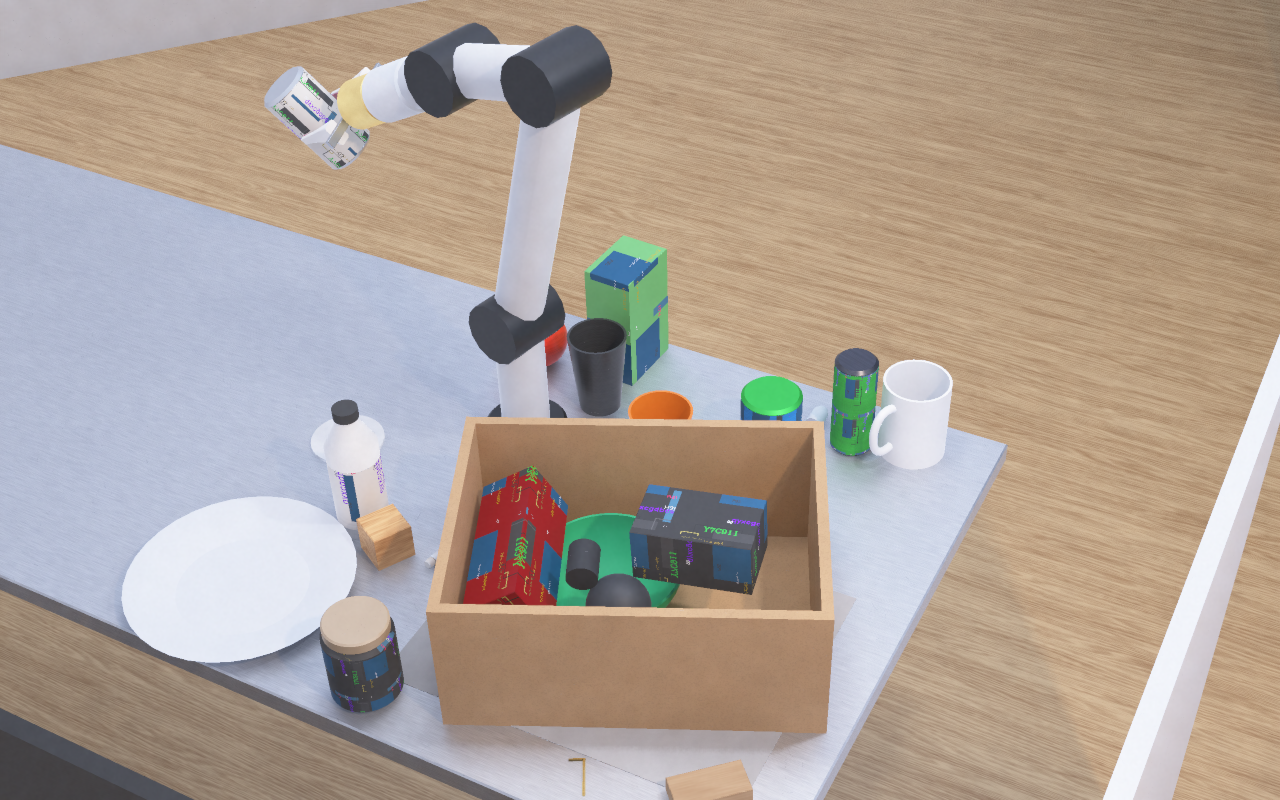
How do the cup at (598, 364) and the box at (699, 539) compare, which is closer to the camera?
box

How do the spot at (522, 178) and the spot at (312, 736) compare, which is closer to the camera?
spot at (522, 178)

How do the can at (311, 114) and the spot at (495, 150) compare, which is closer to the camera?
can at (311, 114)

